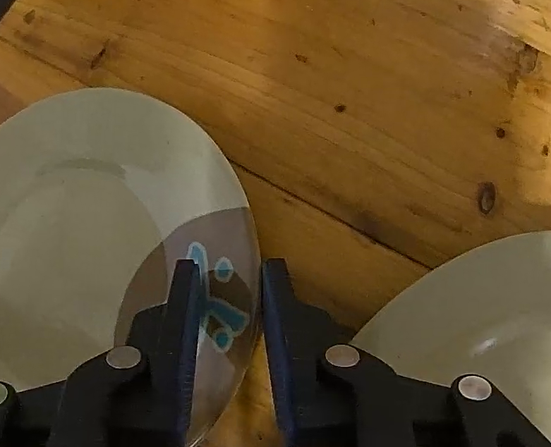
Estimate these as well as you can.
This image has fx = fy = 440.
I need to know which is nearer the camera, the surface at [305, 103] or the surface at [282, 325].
I'd say the surface at [282, 325].
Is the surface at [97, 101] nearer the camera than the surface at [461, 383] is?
No.
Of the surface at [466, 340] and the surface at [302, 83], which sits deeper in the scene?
The more distant is the surface at [302, 83].
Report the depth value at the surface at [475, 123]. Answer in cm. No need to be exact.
Around 15 cm.
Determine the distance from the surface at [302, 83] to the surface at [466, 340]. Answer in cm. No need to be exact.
About 11 cm.
